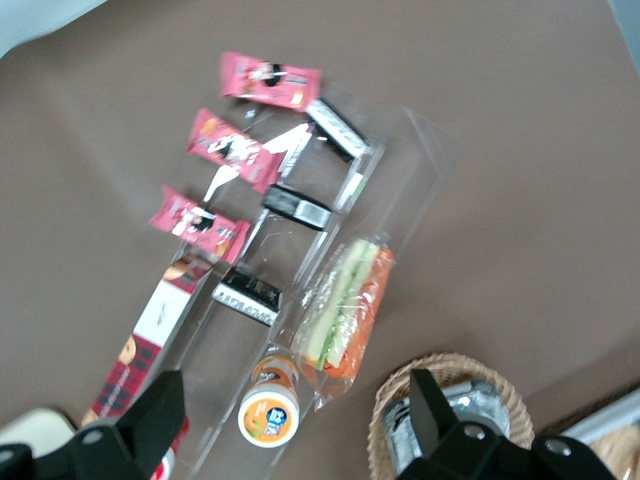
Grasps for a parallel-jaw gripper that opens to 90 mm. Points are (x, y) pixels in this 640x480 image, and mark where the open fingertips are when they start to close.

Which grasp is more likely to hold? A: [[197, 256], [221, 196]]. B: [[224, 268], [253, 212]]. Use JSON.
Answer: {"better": "A", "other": "off_balance"}

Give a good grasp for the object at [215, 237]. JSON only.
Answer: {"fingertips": [[193, 252], [221, 197]]}

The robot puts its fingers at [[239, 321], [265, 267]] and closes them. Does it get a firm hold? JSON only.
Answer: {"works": true}

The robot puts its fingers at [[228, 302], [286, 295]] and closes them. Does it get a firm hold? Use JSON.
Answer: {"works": false, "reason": "finger_hits_object"}

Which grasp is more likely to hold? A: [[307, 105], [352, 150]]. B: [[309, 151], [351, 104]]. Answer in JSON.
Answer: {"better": "B", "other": "finger_hits_object"}

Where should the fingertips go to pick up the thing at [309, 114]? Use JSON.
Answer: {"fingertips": [[319, 150], [352, 116]]}

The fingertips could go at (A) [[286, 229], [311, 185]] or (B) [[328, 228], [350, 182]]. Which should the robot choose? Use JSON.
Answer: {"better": "A", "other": "finger_hits_object"}

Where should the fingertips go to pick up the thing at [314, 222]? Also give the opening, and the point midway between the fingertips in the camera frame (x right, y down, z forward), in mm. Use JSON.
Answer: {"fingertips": [[290, 227], [307, 185]], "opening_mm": 52, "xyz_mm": [-29, -38, 439]}

